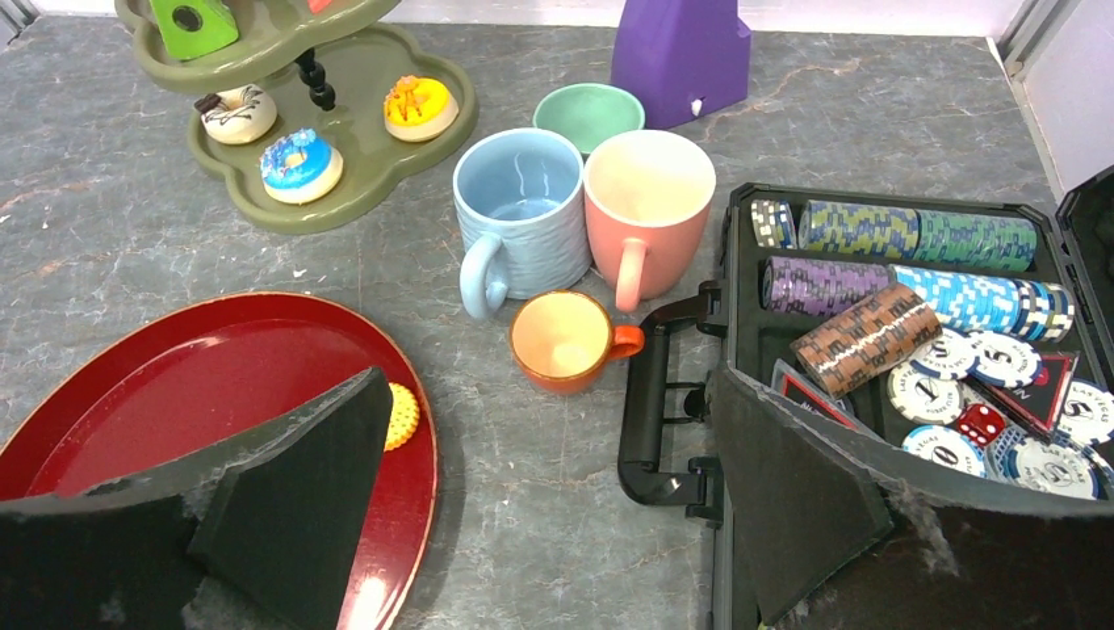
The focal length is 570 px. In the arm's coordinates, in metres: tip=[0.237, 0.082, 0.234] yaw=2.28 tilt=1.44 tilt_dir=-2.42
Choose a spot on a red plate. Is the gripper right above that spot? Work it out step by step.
Red plate: pixel (242, 355)
Where the gripper would land: (582, 541)
Error right in the picture ≈ -0.254 m
Error up in the picture ≈ 0.134 m
Picture right, in the arm's axes = (cos(yaw), sin(yaw)) = (cos(2.28), sin(2.28)) = (-0.651, 0.759)
Picture up, in the arm's axes = (-sin(yaw), cos(yaw)) = (-0.759, -0.651)
Move = error right × picture right + error up × picture up = -0.254 × (-0.651, 0.759) + 0.134 × (-0.759, -0.651) = (0.064, -0.280) m
New position = tip + move = (0.237, 0.082) + (0.064, -0.280) = (0.301, -0.198) m
Length of the move = √(0.064² + (-0.280)²) = 0.287 m
Lined up (within 0.02 m)? 0.287 ≥ 0.02, so no
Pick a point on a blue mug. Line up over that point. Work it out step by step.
Blue mug: pixel (520, 169)
Where the gripper would land: (582, 541)
Error right in the picture ≈ -0.038 m
Error up in the picture ≈ 0.253 m
Picture right, in the arm's axes = (cos(yaw), sin(yaw)) = (cos(2.28), sin(2.28)) = (-0.651, 0.759)
Picture up, in the arm's axes = (-sin(yaw), cos(yaw)) = (-0.759, -0.651)
Move = error right × picture right + error up × picture up = -0.038 × (-0.651, 0.759) + 0.253 × (-0.759, -0.651) = (-0.167, -0.194) m
New position = tip + move = (0.237, 0.082) + (-0.167, -0.194) = (0.070, -0.112) m
Length of the move = √((-0.167)² + (-0.194)²) = 0.256 m
Already lined up (within 0.02 m)? 0.256 ≥ 0.02, so no
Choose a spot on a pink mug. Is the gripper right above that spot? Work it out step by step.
Pink mug: pixel (648, 169)
Where the gripper would land: (582, 541)
Error right in the picture ≈ 0.051 m
Error up in the picture ≈ 0.218 m
Picture right, in the arm's axes = (cos(yaw), sin(yaw)) = (cos(2.28), sin(2.28)) = (-0.651, 0.759)
Picture up, in the arm's axes = (-sin(yaw), cos(yaw)) = (-0.759, -0.651)
Move = error right × picture right + error up × picture up = 0.051 × (-0.651, 0.759) + 0.218 × (-0.759, -0.651) = (-0.199, -0.103) m
New position = tip + move = (0.237, 0.082) + (-0.199, -0.103) = (0.038, -0.021) m
Length of the move = √((-0.199)² + (-0.103)²) = 0.224 m
Lined up (within 0.02 m)? 0.224 ≥ 0.02, so no
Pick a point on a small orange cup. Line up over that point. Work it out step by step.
Small orange cup: pixel (566, 337)
Where the gripper would land: (582, 541)
Error right in the picture ≈ -0.006 m
Error up in the picture ≈ 0.112 m
Picture right, in the arm's axes = (cos(yaw), sin(yaw)) = (cos(2.28), sin(2.28)) = (-0.651, 0.759)
Picture up, in the arm's axes = (-sin(yaw), cos(yaw)) = (-0.759, -0.651)
Move = error right × picture right + error up × picture up = -0.006 × (-0.651, 0.759) + 0.112 × (-0.759, -0.651) = (-0.081, -0.077) m
New position = tip + move = (0.237, 0.082) + (-0.081, -0.077) = (0.156, 0.005) m
Length of the move = √((-0.081)² + (-0.077)²) = 0.112 m
Already lined up (within 0.02 m)? 0.112 ≥ 0.02, so no
